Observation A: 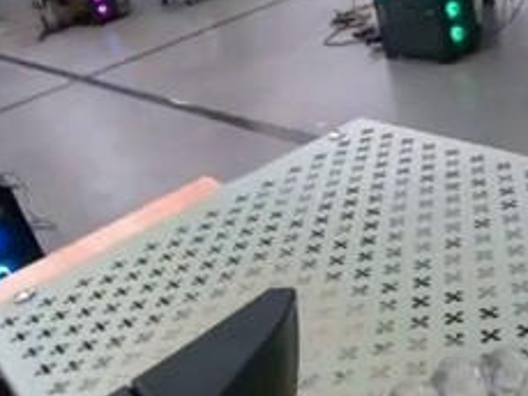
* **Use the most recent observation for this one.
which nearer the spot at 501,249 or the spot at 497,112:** spot at 501,249
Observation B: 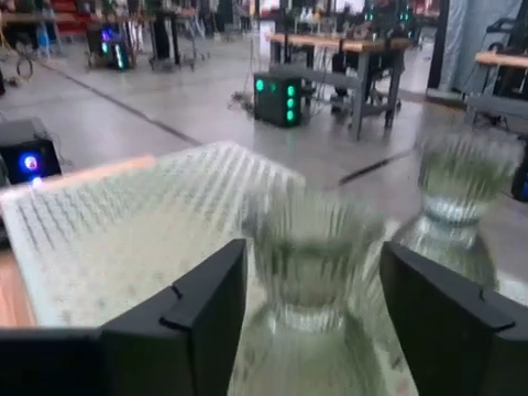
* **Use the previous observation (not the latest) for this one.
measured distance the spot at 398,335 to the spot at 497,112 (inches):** 111
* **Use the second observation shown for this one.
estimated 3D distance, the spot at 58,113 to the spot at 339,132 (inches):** 123
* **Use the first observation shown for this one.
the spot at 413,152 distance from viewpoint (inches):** 14
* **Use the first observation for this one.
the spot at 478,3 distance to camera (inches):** 146
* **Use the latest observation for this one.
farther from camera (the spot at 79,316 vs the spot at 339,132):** spot at 339,132
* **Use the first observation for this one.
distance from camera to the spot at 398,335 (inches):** 9
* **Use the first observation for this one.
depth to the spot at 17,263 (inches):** 87
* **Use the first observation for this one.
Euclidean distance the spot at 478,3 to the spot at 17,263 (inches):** 103
